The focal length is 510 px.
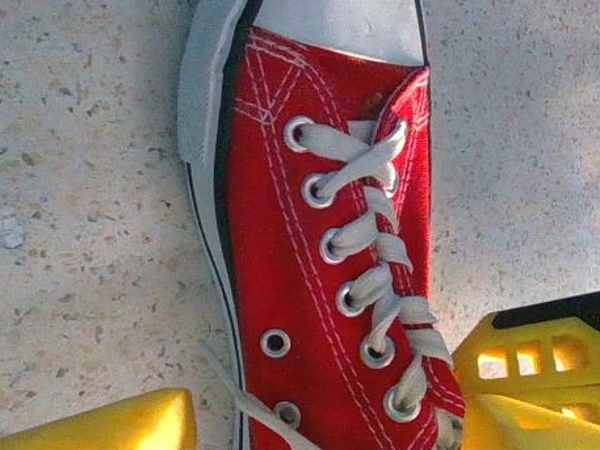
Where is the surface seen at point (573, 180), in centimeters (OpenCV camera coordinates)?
(16.7, -2.7, 30.5)

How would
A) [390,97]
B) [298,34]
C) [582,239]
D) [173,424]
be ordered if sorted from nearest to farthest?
[173,424]
[298,34]
[390,97]
[582,239]

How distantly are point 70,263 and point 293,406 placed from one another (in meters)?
0.07

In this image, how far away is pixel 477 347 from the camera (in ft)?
0.54

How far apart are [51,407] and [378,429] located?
0.09 meters

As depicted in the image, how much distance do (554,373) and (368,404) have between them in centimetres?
5.8

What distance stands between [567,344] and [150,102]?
14.5cm

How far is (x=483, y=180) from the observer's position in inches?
9.97

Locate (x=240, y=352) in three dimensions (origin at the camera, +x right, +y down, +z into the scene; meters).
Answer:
(-0.018, 0.039, 0.159)

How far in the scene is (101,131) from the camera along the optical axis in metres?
0.15

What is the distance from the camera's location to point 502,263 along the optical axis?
26.4 cm

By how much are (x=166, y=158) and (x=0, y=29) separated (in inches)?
2.08

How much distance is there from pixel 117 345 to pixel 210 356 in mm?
30

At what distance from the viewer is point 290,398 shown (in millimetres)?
140

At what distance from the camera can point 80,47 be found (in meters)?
0.14

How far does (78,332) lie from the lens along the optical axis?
146mm

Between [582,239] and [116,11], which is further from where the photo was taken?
[582,239]

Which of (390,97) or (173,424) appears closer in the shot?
(173,424)

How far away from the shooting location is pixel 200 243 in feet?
0.55

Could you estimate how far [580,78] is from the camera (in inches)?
12.13

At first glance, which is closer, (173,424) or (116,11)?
(173,424)

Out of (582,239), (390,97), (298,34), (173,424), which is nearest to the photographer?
(173,424)

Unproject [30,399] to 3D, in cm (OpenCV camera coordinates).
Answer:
(-7.3, 4.7, 13.9)
